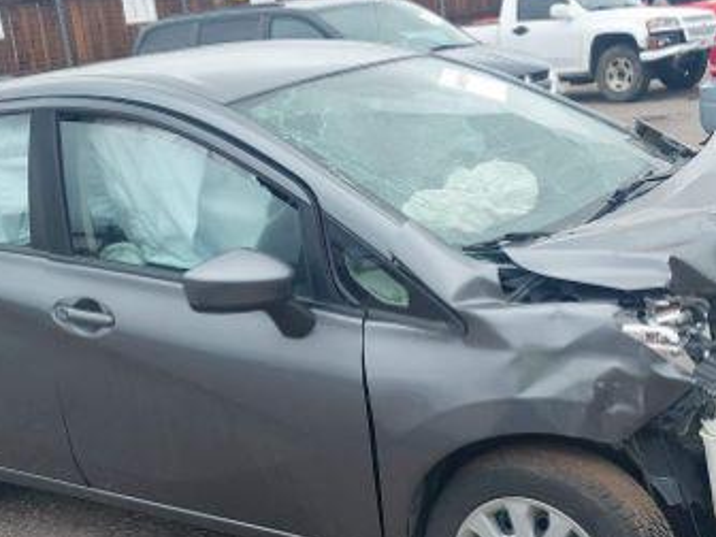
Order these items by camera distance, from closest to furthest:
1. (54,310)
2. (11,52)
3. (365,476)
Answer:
1. (365,476)
2. (54,310)
3. (11,52)

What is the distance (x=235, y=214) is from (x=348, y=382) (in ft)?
2.17

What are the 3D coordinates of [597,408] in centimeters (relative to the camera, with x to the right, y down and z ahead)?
(58, 34, 278)

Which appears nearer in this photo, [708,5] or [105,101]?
[105,101]

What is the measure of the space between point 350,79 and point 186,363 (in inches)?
47.7

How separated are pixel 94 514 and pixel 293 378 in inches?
64.6

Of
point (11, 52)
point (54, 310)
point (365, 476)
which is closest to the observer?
point (365, 476)

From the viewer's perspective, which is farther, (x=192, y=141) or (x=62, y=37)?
(x=62, y=37)

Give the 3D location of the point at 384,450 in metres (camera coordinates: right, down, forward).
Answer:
(0.07, 0.49, 3.08)

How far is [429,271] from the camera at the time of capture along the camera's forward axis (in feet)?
10.1

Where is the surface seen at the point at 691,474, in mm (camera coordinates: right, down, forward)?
(844, 520, 2878)

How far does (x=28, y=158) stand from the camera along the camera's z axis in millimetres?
3864

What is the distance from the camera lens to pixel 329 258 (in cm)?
320

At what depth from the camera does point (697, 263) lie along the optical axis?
2.96 m

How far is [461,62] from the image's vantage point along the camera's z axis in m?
4.54

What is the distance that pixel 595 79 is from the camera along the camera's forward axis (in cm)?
1583

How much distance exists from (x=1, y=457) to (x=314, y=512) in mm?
1408

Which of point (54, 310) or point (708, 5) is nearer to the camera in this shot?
point (54, 310)

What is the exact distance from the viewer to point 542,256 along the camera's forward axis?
10.2 ft

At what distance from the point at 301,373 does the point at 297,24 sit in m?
8.65

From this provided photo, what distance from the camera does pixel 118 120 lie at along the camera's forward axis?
3.67 meters

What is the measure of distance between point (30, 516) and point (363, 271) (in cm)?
212

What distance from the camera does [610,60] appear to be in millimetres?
15462
